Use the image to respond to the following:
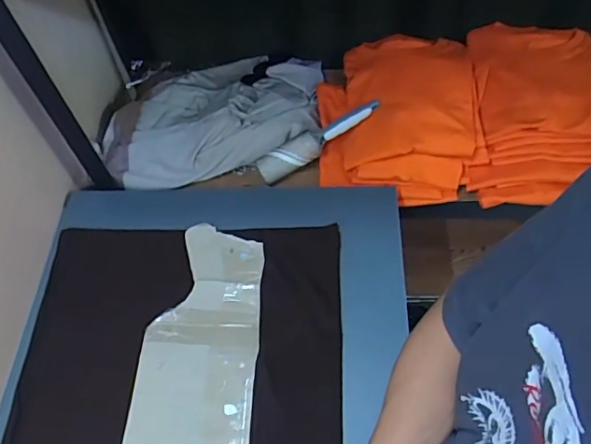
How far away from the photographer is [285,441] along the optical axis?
57.0 centimetres

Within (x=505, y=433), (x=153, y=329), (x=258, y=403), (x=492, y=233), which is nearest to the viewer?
(x=505, y=433)

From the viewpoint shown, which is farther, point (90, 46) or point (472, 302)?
point (90, 46)

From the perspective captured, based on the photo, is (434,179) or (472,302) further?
(434,179)

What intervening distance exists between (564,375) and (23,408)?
69.6 cm

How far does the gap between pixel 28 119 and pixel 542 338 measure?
0.670 meters

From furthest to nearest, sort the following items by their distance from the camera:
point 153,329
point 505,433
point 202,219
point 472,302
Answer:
point 202,219
point 153,329
point 472,302
point 505,433

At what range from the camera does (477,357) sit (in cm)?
44.0

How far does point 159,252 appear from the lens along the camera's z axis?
0.789 metres

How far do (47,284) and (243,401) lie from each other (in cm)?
34.2

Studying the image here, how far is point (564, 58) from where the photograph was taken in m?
0.840

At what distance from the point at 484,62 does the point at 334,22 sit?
25.5 centimetres

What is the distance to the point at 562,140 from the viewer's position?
2.551 ft

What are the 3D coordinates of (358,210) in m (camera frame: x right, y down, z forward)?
(0.092, -0.016, 0.757)

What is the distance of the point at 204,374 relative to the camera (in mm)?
660

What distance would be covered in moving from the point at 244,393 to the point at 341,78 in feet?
2.057

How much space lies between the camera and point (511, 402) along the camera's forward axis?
1.319 feet

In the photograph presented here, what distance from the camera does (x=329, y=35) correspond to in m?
0.929

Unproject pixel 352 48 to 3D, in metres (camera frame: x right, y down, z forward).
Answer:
(0.103, -0.314, 0.950)

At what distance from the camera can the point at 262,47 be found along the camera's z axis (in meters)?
1.017

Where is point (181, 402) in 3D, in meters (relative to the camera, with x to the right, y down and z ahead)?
(-0.140, 0.222, 0.643)

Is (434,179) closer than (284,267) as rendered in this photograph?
No

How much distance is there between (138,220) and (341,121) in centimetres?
35.2
